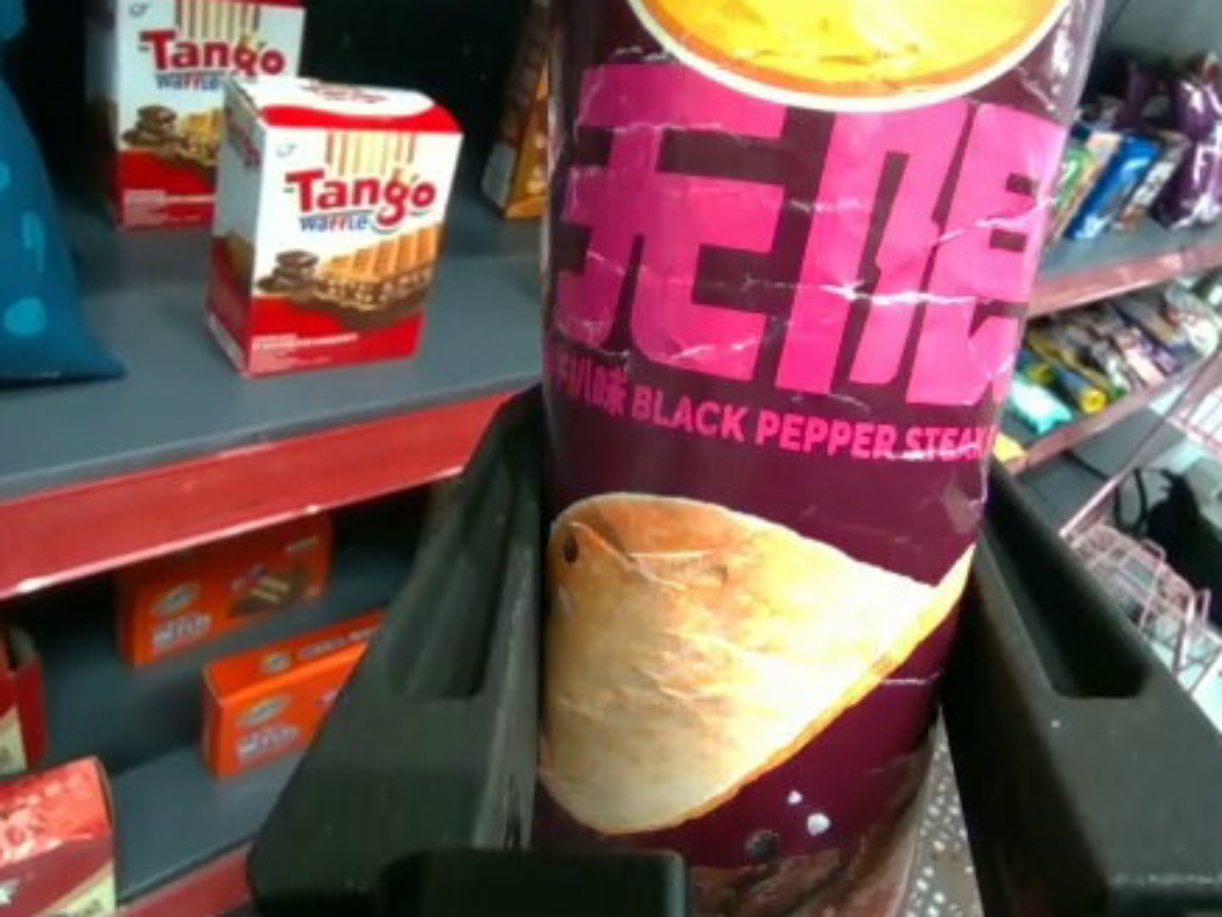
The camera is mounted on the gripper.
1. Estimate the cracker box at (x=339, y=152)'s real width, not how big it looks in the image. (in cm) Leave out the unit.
10.4
